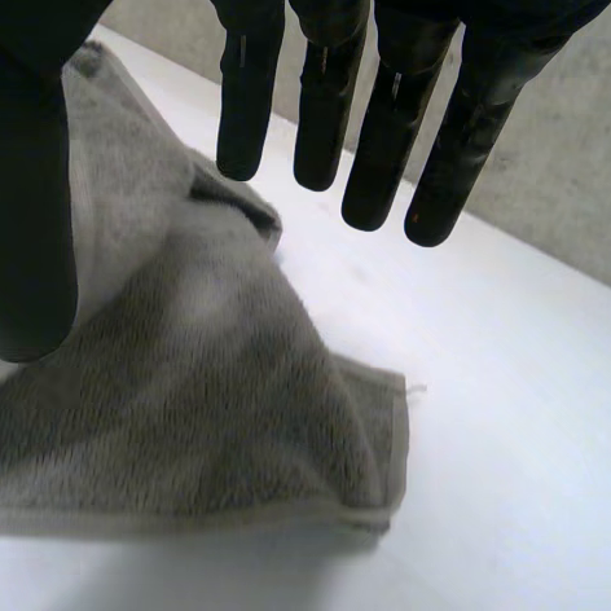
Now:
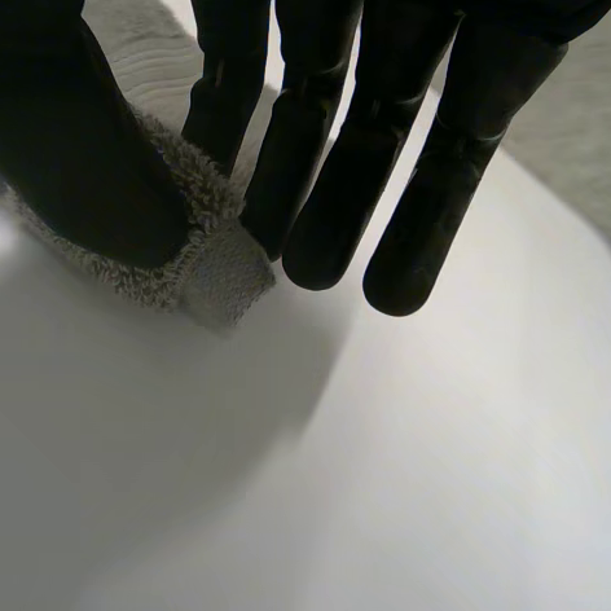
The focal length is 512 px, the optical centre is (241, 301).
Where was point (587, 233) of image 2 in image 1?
out of view
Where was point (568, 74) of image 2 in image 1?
out of view
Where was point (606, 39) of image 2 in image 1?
out of view
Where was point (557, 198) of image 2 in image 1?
out of view
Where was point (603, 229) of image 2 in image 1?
out of view
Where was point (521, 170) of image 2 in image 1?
out of view
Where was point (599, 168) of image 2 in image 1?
out of view
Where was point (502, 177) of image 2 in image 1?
out of view
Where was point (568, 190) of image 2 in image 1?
out of view
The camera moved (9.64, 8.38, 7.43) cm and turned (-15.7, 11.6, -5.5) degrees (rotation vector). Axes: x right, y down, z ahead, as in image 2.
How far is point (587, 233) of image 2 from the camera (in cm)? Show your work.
Same point in image 1: out of view, so can't triangulate
Depth: about 54.6 cm
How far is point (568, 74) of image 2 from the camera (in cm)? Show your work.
Same point in image 1: out of view, so can't triangulate
Depth: about 50.7 cm
